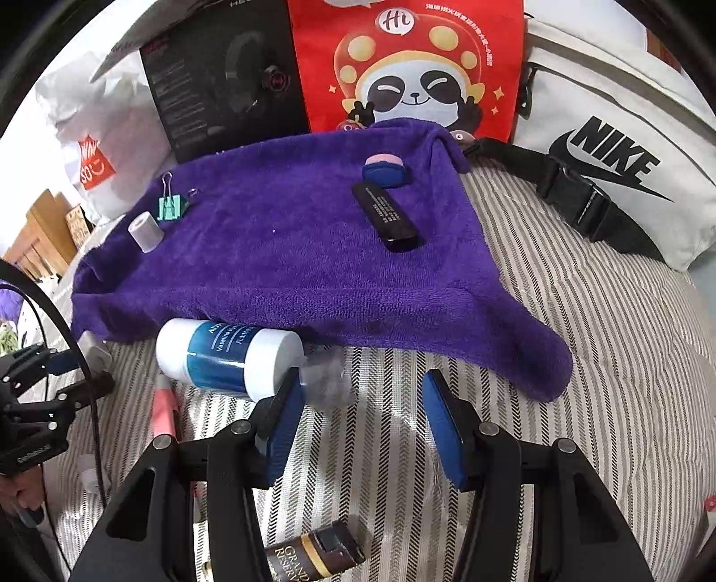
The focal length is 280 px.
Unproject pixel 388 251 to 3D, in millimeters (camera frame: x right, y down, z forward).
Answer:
(16, -33, 173)

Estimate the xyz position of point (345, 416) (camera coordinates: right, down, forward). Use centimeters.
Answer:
(-0.9, 5.2, 12.1)

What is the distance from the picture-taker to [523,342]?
0.10m

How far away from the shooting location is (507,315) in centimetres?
10.4

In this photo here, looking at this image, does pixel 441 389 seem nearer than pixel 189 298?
Yes

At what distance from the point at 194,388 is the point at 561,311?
0.23 metres

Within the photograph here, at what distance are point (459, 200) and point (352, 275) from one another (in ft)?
0.27

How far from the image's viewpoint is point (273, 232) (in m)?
0.20

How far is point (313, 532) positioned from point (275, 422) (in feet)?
0.19

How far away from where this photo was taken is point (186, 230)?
0.22 meters

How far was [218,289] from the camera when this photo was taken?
123 mm

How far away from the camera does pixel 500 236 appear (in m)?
0.18

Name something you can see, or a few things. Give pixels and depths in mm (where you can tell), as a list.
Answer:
- dark gold-labelled tube [309, 558]
- white Nike bag [617, 134]
- white-and-blue bottle [228, 358]: 105 mm
- buckle [581, 197]: 165 mm

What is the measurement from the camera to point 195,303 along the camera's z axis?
12.2 cm

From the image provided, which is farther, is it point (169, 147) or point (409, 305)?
point (169, 147)

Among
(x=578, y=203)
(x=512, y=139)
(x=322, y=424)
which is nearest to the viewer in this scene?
(x=322, y=424)

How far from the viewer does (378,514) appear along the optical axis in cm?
9.2

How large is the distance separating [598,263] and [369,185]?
201 millimetres
